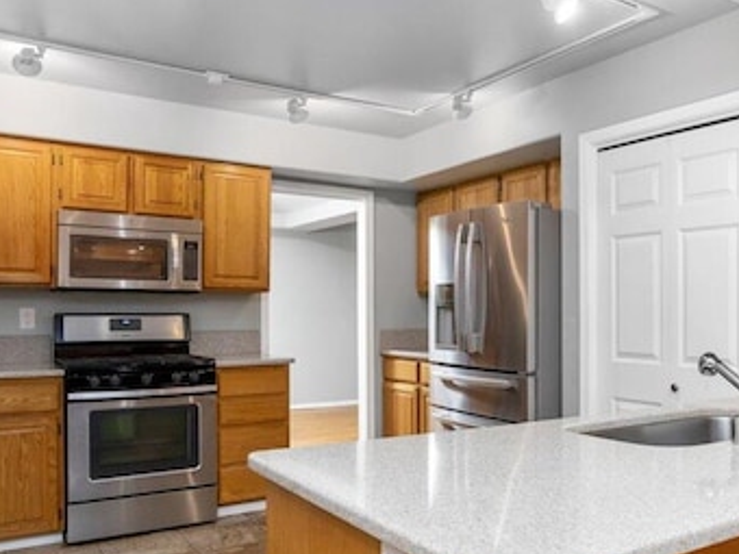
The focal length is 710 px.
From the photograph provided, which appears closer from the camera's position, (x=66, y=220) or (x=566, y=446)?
(x=566, y=446)

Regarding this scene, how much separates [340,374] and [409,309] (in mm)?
3959

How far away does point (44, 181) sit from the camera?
416 centimetres

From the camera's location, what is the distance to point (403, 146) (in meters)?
5.14

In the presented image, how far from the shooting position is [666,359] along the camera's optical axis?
302 centimetres

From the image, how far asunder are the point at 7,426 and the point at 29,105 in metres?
1.69

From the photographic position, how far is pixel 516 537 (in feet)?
3.10

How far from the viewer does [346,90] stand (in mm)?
4104

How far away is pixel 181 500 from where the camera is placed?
13.5ft

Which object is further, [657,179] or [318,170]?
[318,170]

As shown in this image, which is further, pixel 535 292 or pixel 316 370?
pixel 316 370

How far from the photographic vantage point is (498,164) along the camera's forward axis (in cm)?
441

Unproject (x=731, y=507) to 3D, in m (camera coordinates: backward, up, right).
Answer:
(-1.05, -0.37, 0.57)

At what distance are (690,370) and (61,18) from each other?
306cm

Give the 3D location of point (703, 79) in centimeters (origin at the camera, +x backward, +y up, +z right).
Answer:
(-286, 83, 140)

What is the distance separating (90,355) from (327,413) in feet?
14.9

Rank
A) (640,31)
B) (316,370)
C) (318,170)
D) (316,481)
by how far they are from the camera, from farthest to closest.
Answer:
(316,370) → (318,170) → (640,31) → (316,481)

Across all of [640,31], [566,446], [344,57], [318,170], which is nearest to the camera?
[566,446]

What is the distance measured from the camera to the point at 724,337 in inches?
108

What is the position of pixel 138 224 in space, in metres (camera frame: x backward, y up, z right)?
(-4.33, 0.29, -1.30)

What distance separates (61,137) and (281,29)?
1608mm

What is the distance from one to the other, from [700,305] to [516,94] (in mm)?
1712

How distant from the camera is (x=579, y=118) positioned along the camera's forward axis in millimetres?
3533
